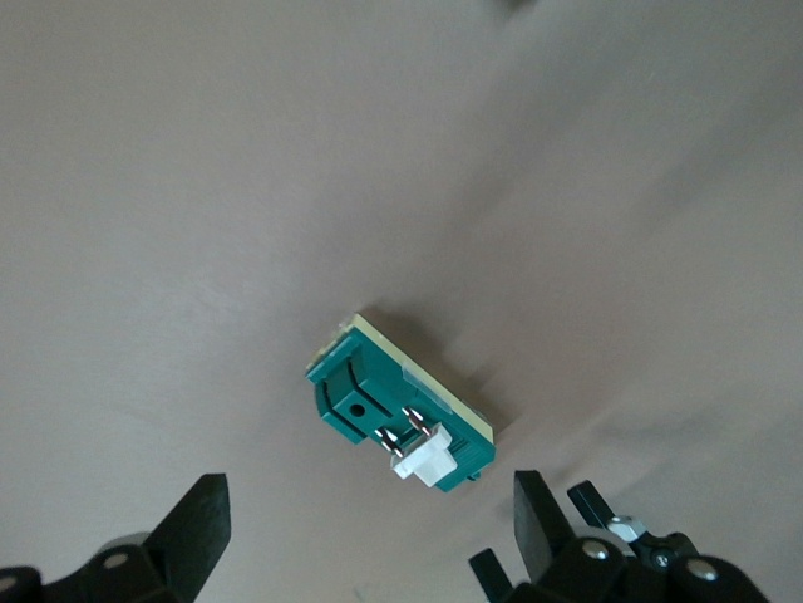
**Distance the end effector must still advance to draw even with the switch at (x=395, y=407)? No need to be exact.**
approximately 10 cm

